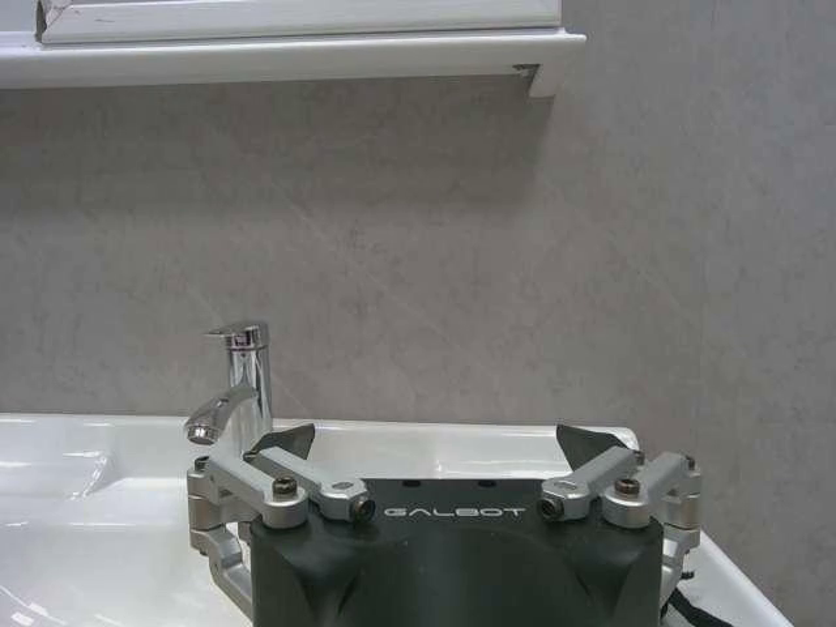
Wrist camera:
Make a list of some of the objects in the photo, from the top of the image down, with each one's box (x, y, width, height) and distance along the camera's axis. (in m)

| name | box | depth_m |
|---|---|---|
| white wall cabinet | [0, 0, 585, 95] | 0.472 |
| chrome faucet | [184, 321, 88, 134] | 0.506 |
| white ceramic sink | [0, 414, 790, 213] | 0.517 |

